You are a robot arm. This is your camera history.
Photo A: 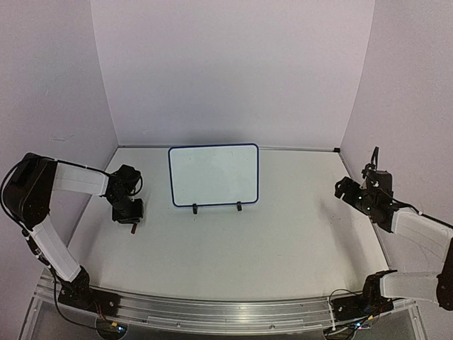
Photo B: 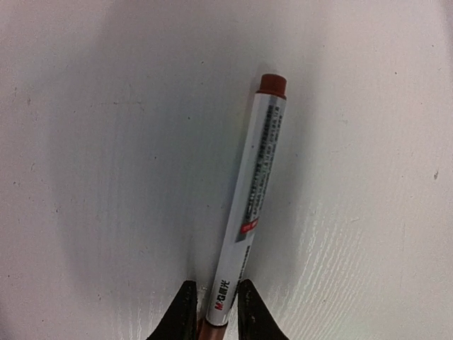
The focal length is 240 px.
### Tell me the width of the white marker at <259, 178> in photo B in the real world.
For the white marker at <259, 178> in photo B, the width is 10 mm.

